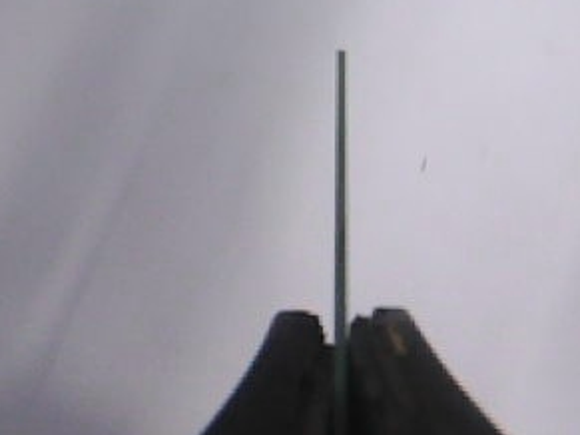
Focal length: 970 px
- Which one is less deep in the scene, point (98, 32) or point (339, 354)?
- Point (339, 354), I think.
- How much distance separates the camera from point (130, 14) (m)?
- 0.324 meters.
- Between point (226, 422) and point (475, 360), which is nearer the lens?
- Looks like point (226, 422).
